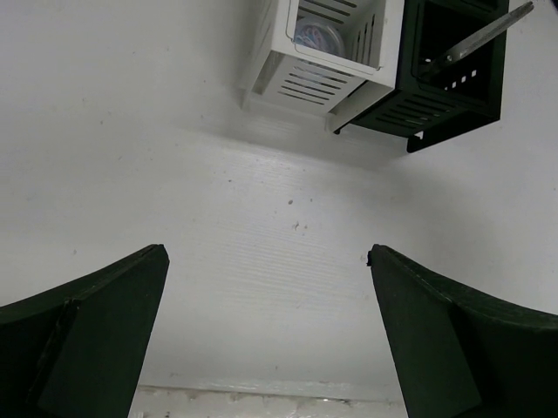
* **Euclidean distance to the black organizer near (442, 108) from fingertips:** 25.9 centimetres
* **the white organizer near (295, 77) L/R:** right
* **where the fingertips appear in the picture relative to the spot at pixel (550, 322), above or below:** above
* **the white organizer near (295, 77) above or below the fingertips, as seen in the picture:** above
